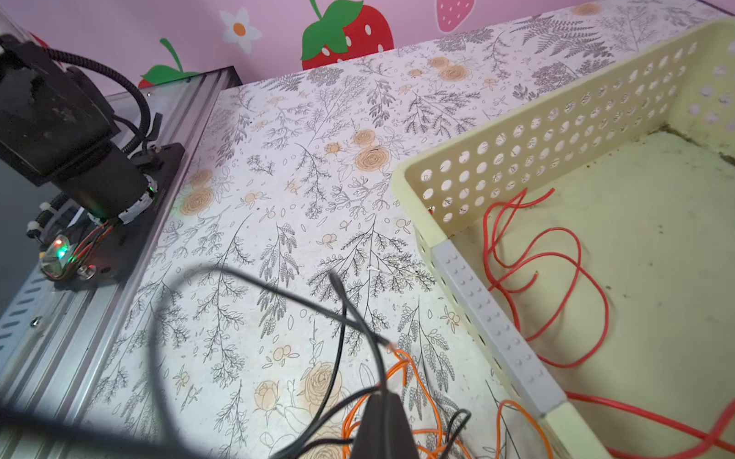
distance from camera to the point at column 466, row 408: 18.1 cm
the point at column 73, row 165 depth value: 30.2 cm
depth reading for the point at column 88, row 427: 22.7 cm
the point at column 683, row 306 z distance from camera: 18.4 cm
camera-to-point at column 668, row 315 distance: 18.3 cm
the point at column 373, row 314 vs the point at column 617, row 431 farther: The point at column 373, row 314
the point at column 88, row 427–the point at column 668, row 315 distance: 39.9 cm
